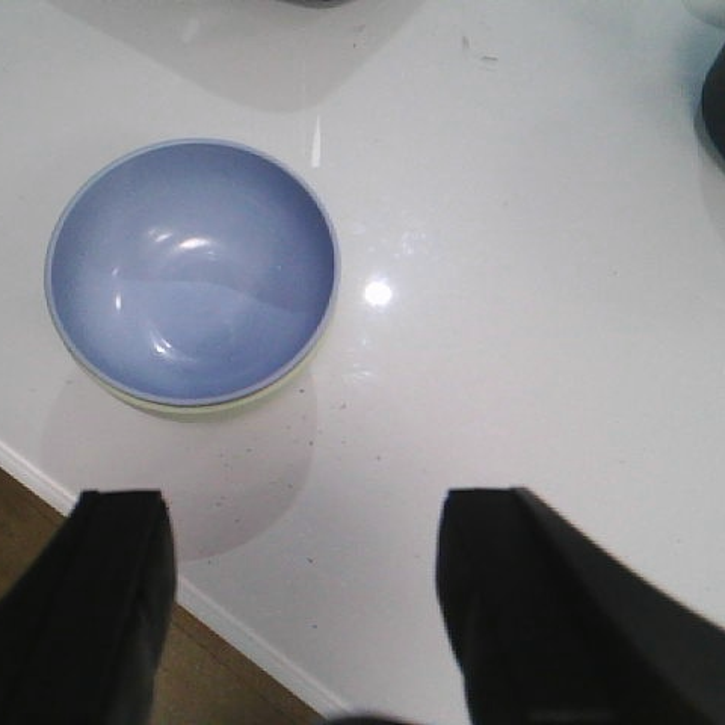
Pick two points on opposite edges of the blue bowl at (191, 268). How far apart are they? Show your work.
Real size ≈ 13.2 cm
Edge pixels: (46, 274), (337, 274)
Size in the image = 337 - 46 = 291 px
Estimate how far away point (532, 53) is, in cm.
51.5
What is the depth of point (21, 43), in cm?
51.5
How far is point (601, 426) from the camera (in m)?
0.382
